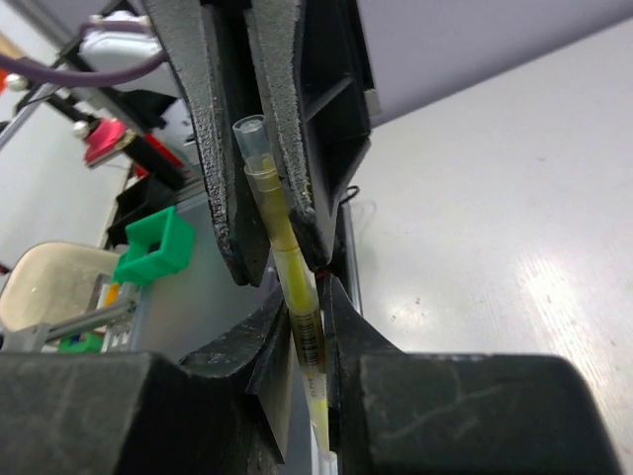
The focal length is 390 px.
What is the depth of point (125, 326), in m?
0.829
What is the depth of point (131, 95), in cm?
43.4
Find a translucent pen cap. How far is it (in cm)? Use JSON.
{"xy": [249, 131], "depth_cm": 8.2}
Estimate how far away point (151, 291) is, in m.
0.842
